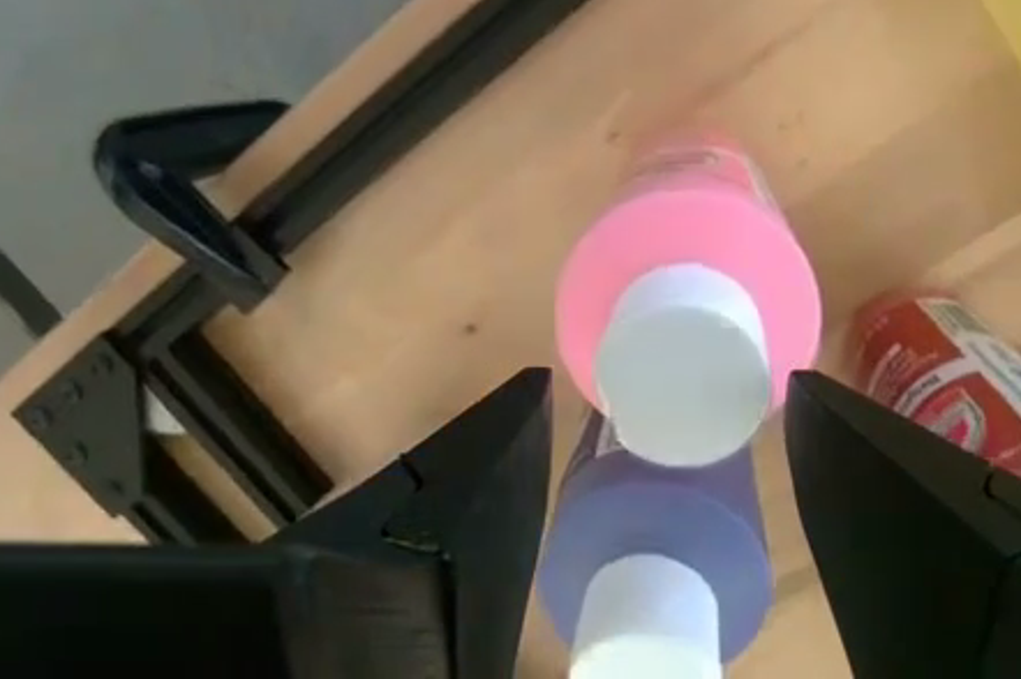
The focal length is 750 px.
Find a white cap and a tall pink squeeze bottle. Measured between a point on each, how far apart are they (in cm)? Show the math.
White cap: at (650, 608), depth: about 13.3 cm
Tall pink squeeze bottle: at (687, 294), depth: about 11.4 cm
Offset across the image: about 5.7 cm
Depth offset = 13.3 - 11.4 = 1.9 cm
Total distance = sqrt(offset across the image^2 + depth offset^2) = sqrt(5.7^2 + 1.9^2) = 6.0 cm
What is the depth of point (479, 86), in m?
0.26
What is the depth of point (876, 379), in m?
0.23
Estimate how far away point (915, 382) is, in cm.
20.9
